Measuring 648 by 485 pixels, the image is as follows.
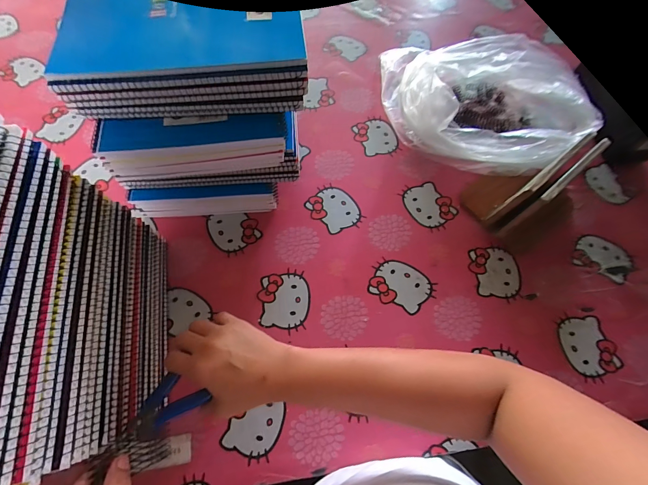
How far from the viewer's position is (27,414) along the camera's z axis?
22.1 centimetres

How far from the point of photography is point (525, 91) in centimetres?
57.3

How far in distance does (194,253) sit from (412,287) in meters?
0.33

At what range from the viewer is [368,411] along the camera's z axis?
30.2 centimetres

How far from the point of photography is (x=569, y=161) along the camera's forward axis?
0.43 m

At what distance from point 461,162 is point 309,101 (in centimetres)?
29.7

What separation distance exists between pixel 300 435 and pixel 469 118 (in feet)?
1.95

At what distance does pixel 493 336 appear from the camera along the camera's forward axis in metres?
0.45

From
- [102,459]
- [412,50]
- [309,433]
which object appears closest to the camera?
[102,459]

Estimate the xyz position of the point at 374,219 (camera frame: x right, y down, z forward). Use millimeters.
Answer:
(82, -37, 516)

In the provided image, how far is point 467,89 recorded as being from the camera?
0.63 m

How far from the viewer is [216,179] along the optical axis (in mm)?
466

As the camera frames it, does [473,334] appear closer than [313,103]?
Yes

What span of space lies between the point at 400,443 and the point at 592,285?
37.5cm

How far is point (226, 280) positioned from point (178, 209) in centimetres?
14.4

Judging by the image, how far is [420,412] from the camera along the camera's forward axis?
29.4 centimetres

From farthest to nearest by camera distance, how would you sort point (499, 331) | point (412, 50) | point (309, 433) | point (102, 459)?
point (412, 50) → point (499, 331) → point (309, 433) → point (102, 459)

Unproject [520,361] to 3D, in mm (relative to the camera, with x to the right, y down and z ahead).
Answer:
(266, 161, 437)

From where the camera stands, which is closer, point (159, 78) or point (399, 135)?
point (159, 78)

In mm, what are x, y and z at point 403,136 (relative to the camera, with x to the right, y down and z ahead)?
(141, -188, 572)

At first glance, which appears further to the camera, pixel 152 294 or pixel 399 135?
pixel 399 135

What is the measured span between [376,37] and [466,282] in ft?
1.80

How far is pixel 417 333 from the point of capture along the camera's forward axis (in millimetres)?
451
